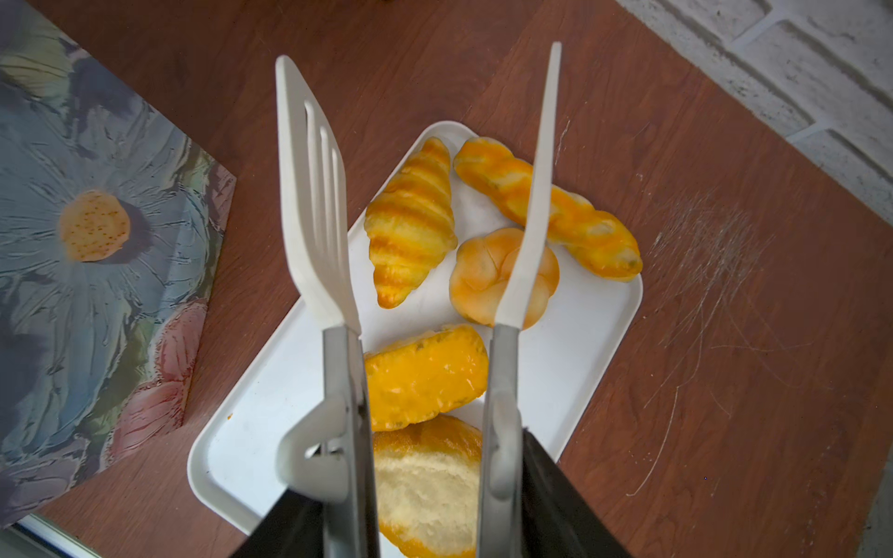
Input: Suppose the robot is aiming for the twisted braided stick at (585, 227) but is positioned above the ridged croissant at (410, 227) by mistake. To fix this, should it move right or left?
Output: right
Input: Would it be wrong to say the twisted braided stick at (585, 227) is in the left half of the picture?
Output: yes
